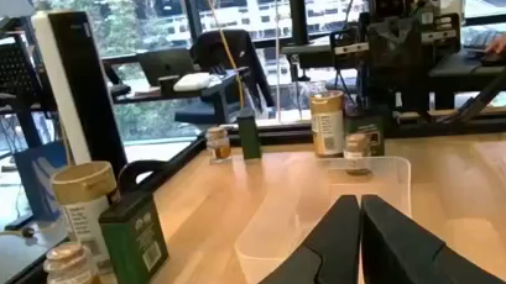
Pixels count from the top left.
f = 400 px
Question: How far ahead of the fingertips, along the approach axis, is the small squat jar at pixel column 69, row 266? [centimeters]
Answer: 20.9 cm

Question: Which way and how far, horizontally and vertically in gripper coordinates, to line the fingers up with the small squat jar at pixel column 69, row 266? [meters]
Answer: left 0.235 m / down 0.176 m

